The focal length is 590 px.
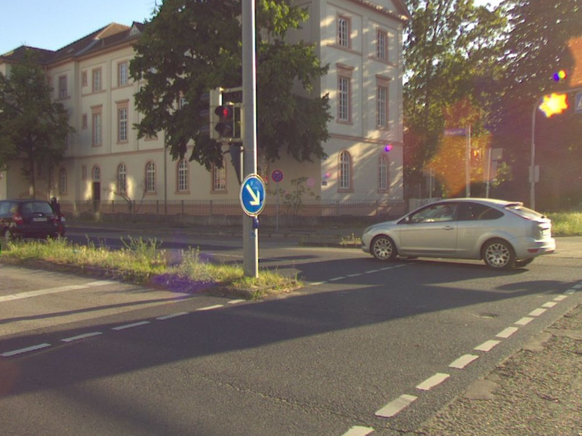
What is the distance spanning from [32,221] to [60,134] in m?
27.7

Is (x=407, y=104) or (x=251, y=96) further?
(x=407, y=104)

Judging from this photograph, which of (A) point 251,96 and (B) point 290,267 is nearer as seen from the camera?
(B) point 290,267

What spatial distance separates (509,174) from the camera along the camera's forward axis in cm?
4330

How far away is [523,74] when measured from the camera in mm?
38880

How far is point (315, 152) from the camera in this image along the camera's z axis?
29.7 m

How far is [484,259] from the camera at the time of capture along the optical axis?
1274 centimetres

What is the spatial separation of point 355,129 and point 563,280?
2465cm

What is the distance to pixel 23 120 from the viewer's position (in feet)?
140

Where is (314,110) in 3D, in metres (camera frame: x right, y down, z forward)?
(1.13, -5.11, 28.70)

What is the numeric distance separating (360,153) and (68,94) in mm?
26470

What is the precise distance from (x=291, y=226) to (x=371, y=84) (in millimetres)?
11151

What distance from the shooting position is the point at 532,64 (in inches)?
1523

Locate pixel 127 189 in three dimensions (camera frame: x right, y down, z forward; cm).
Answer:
(-1215, -204, 4296)

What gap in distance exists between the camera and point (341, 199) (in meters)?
33.2

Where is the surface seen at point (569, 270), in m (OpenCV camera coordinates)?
(5.49, 1.02, 12.15)

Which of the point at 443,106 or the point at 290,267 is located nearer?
the point at 290,267

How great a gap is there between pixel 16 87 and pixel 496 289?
141 feet

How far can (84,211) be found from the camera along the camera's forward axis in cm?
3937

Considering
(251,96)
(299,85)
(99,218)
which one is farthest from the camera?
(99,218)

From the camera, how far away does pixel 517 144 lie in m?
42.5

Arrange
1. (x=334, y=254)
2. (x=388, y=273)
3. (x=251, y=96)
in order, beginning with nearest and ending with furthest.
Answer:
(x=388, y=273), (x=334, y=254), (x=251, y=96)

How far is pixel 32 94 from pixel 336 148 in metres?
26.8
